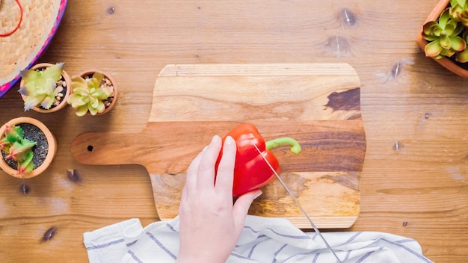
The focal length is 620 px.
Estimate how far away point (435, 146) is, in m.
0.96
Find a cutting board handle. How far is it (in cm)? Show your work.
Position in the image: (107, 148)
Opposite edges: (71, 149), (153, 142)
Apparent size = sqrt((153 - 71)^2 + (149 - 142)^2) = 82 px
Actual size: about 12.3 cm
Distance from the camera = focal length * actual size / apparent size = 620 * 12.3 / 82 = 93.0 cm
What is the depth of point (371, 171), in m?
0.96
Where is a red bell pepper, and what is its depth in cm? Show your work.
Position in the image: (253, 159)
Opposite edges: (238, 196), (262, 137)
Apparent size = sqrt((262 - 238)^2 + (196 - 137)^2) = 64 px
Actual size: about 8.9 cm
Distance from the camera = focal length * actual size / apparent size = 620 * 8.9 / 64 = 86.2 cm
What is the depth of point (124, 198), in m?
0.95
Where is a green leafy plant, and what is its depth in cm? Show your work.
Position in the image: (41, 86)
Opposite edges: (25, 110), (62, 63)
Apparent size = sqrt((62 - 25)^2 + (110 - 63)^2) = 60 px
Actual size: about 8.3 cm
Distance from the camera = focal length * actual size / apparent size = 620 * 8.3 / 60 = 85.8 cm
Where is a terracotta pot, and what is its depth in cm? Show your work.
Position in the image: (65, 96)
Opposite edges: (44, 63), (57, 110)
Apparent size = sqrt((57 - 44)^2 + (110 - 63)^2) = 49 px
Actual size: about 7.1 cm
Distance from the camera = focal length * actual size / apparent size = 620 * 7.1 / 49 = 89.8 cm
